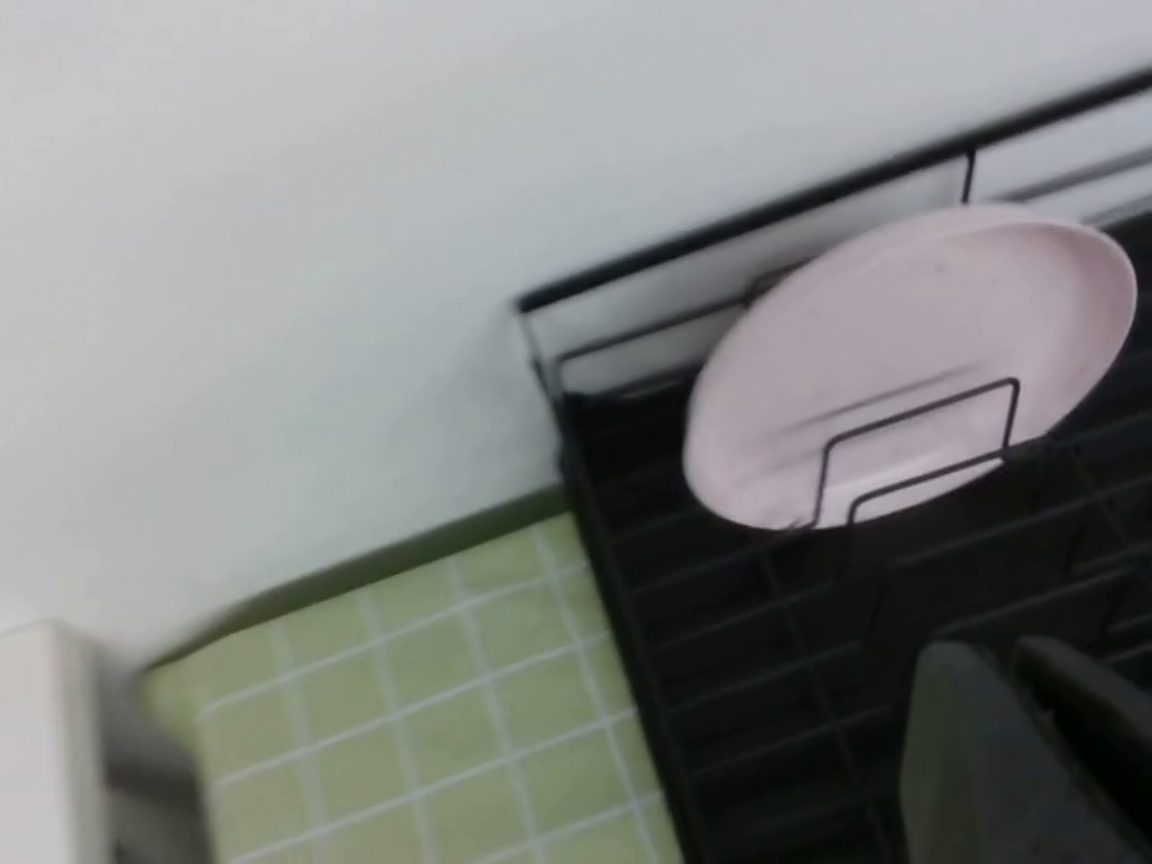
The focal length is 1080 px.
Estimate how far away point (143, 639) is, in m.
0.638
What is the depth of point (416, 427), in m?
0.533
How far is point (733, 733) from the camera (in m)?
0.486
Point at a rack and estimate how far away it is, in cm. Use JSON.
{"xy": [769, 647], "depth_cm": 49.6}
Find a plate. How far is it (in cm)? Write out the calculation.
Location: (942, 305)
Opposite edges: (684, 455), (1125, 257)
Size in pixels = √((1125 − 684)² + (455 − 257)²) = 483 px
Real size ≈ 18.1 cm
Depth = focal length × real size / size in pixels = 1080 × 18.1 / 483 = 40.5 cm
